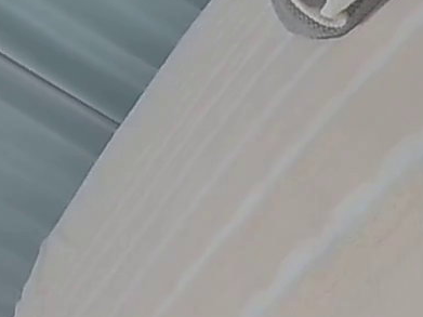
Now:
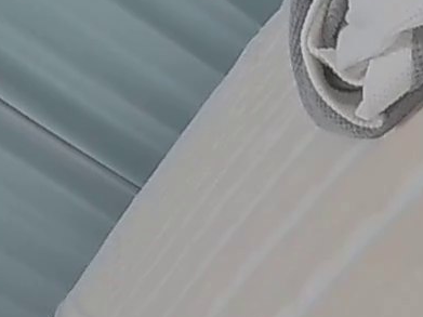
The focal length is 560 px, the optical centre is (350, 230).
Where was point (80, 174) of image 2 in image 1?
[62, 113]
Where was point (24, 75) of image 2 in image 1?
[1, 15]
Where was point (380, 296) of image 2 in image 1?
[339, 157]
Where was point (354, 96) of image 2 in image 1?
out of view
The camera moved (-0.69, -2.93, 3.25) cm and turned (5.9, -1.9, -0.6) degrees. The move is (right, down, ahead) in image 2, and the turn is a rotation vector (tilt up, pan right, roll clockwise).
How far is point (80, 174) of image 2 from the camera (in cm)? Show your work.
Match in image 1: (62, 113)
Lens distortion: too large to triangulate
Depth ≈ 153.5 cm
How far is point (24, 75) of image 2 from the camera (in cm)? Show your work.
Match in image 1: (1, 15)
Lens distortion: too large to triangulate
Depth ≈ 135.9 cm
